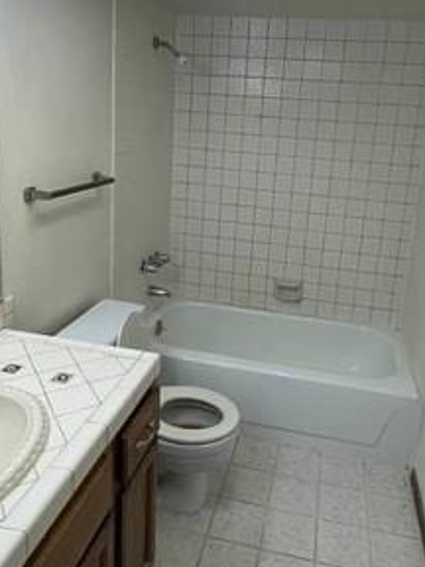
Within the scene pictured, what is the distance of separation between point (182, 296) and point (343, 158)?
1390 mm

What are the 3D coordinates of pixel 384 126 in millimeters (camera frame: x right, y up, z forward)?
(1011, 928, 2664)

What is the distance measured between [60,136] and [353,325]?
2.07 m

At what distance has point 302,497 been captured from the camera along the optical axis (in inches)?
86.5

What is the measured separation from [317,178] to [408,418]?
1410 mm

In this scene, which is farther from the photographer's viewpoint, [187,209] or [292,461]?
[187,209]

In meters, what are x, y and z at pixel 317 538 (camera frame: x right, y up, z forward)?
(0.42, -0.98, 2.00)

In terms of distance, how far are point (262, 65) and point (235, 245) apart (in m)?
1.12

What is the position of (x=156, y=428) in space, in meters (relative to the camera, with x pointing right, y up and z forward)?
(-0.16, -0.42, 1.52)

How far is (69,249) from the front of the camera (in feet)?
6.42

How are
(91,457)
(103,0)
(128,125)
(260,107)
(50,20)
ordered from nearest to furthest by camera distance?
1. (91,457)
2. (50,20)
3. (103,0)
4. (128,125)
5. (260,107)

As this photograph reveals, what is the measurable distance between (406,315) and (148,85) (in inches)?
77.3

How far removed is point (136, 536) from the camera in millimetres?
1501

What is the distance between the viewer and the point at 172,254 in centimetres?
323

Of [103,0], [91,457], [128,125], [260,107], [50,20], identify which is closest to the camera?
[91,457]

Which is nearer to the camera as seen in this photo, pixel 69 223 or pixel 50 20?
pixel 50 20

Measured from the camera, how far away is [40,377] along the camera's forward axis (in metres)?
1.32

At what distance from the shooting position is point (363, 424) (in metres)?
2.38

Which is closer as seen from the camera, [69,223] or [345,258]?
[69,223]

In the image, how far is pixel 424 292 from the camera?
238 cm

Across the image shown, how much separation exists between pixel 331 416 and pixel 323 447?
18 cm

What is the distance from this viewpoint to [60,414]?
118cm

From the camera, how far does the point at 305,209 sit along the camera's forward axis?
2919 mm
